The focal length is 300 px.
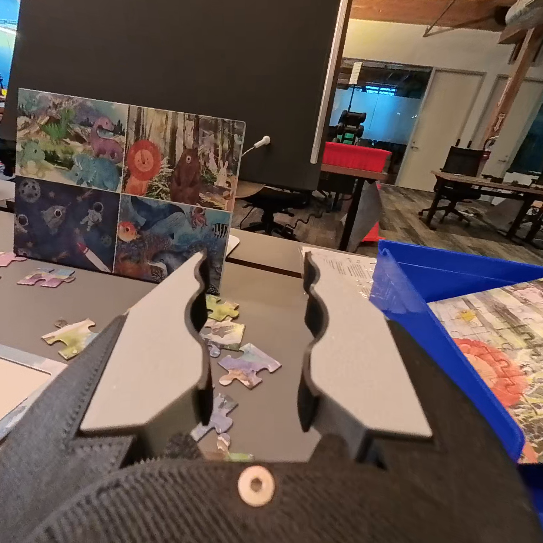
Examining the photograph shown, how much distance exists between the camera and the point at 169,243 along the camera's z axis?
1.294ft

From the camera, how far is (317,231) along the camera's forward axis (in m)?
3.184

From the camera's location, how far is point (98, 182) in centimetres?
38.9

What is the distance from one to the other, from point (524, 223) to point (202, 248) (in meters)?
5.429

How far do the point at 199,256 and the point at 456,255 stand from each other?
1.221 feet

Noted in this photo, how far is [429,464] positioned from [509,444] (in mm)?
127

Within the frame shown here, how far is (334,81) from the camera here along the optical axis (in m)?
0.399

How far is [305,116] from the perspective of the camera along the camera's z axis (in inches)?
15.78

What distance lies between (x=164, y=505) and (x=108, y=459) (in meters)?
0.017

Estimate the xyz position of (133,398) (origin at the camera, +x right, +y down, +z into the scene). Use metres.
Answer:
(-0.032, 0.029, 0.066)

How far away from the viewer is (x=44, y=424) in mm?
60

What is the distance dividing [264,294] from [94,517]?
0.377 meters

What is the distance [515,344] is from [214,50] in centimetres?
49.0

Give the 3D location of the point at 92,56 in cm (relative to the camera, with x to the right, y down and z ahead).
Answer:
(-24.9, -29.6, 40.8)

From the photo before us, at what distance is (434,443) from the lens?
6.1cm

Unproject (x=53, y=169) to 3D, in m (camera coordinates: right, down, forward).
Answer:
(-0.294, -0.137, 0.389)

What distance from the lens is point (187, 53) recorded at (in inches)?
15.75

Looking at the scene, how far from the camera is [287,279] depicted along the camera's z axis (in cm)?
47.9
